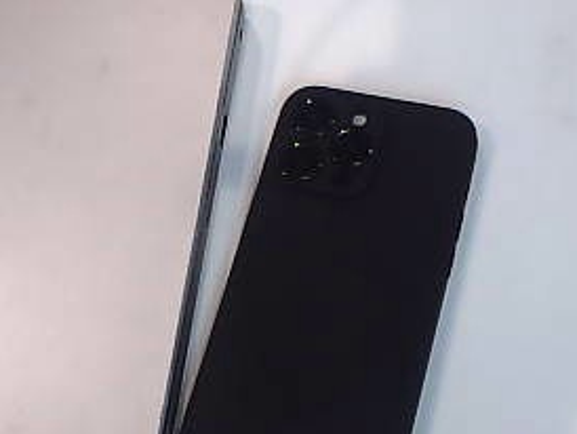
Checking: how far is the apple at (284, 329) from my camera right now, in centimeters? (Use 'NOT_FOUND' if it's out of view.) NOT_FOUND
Say the depth of the phone at (331, 302). [centimeters]
(Use 'NOT_FOUND' if it's out of view.) 34.8 centimeters
Straight-line distance, the surface at (150, 68) to the surface at (60, 150), in centimeters? 5.0 centimeters
Quick one: depth of the surface at (76, 264), in centimeters? 37.1 centimeters
